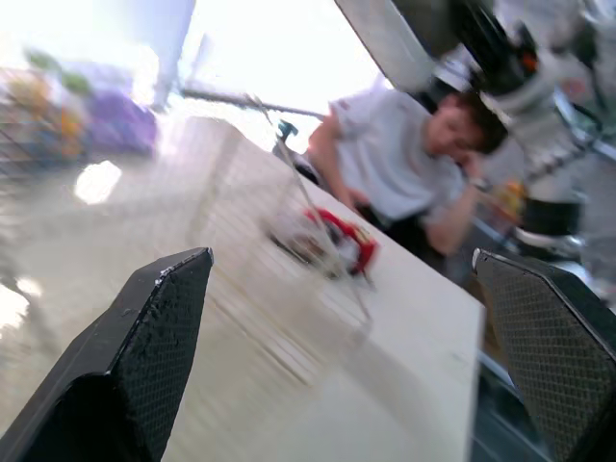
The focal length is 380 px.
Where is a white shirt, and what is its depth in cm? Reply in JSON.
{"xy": [383, 161], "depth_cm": 105.9}
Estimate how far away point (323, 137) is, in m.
1.061
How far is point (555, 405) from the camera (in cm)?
6.9
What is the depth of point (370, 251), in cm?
60.5
